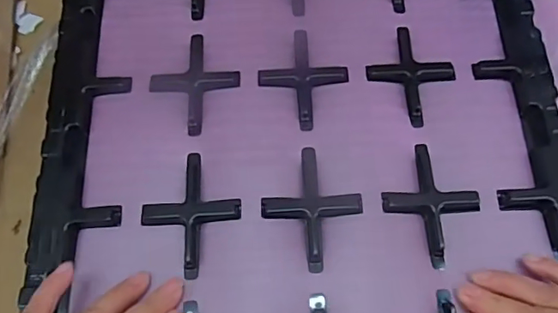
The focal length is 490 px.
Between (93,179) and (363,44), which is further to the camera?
(363,44)

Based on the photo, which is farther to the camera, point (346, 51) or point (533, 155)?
point (346, 51)

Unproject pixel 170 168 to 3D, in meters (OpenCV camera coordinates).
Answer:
(-0.076, 0.009, 0.349)

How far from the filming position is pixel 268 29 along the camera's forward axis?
0.401 meters

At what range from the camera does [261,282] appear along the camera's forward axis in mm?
313

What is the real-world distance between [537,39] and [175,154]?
0.286 metres

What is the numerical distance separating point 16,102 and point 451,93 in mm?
352

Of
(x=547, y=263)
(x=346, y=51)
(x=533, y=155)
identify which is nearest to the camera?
(x=547, y=263)

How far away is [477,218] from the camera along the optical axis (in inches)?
12.88

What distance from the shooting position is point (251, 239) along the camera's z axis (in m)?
0.324

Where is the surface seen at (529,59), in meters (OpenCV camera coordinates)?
(0.189, -0.072, 0.378)

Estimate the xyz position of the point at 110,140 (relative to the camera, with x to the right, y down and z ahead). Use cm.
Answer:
(-12.2, -1.1, 36.3)

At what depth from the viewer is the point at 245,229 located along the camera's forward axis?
32.6 cm

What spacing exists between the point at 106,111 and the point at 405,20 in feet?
0.798

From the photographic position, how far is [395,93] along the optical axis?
1.214 ft

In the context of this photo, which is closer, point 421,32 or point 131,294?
point 131,294

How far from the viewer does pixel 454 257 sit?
316 millimetres

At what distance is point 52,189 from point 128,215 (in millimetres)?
55

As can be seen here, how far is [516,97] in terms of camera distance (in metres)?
0.369

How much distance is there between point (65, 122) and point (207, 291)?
161mm

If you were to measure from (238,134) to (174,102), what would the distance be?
5.3cm

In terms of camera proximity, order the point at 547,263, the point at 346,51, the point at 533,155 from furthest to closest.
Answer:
the point at 346,51 → the point at 533,155 → the point at 547,263

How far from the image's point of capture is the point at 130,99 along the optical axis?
0.374m
